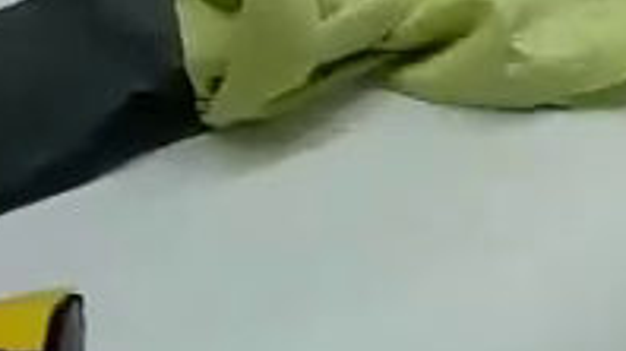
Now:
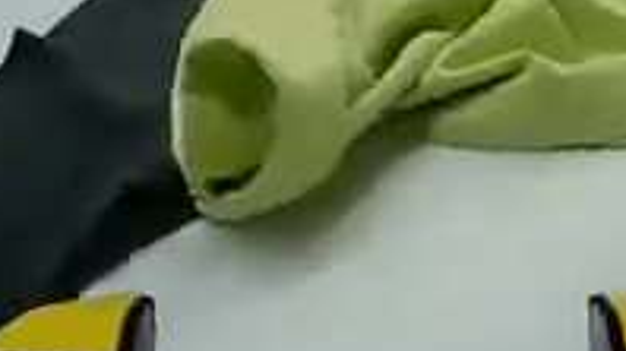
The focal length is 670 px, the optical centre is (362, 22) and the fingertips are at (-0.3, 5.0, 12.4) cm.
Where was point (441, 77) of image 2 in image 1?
[419, 27]
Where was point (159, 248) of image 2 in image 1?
[163, 152]
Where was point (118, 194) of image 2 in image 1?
[126, 102]
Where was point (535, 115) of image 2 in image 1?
[502, 74]
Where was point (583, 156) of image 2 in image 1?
[537, 115]
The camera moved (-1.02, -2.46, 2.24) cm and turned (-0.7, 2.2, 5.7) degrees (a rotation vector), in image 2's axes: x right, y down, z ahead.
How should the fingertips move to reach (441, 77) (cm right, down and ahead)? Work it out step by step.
In image 1: (419, 27)
Lens distortion: small
Without the rotation = (419, 27) rotated by (0.7, -2.2, -5.7) degrees = (393, 14)
Disparity in y = 14 - 77 = -63 px
Pixels from centre = 14 - 22 = -8 px
Depth = (focal length · move down - pixels from centre · move ahead) / disparity = (670 · (-2.46) - (-8) · 2.24) / (-63) = (-1648.2 - (-17.92)) / (-63) = -1630.28 / (-63) = 25.9 cm
Right of the camera = (x - centre x) · depth / focal length = (441 - 362) · 25.9 / 670 = 3.1 cm
Down from the camera = (y - centre y) · depth / focal length = (77 - 22) · 25.9 / 670 = 2.1 cm
Offset = (right, down, depth) - fingertips = (3.1, 2.1, 25.9) - (-0.3, 5.0, 12.4) = (3.4, -2.9, 13.5) cm
Is that point where the fingertips would close? no
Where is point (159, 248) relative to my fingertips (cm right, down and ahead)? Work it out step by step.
In image 1: (163, 152)
Lens distortion: too large to triangulate
Estimated depth ≈ 21.4 cm
Right of the camera ≈ -7.0 cm
Down from the camera ≈ 7.8 cm
Offset = (right, down, depth) - fingertips = (-7.0, 7.8, 21.4) - (-0.3, 5.0, 12.4) = (-6.7, 2.8, 9.0) cm
Is that point where the fingertips would close? no
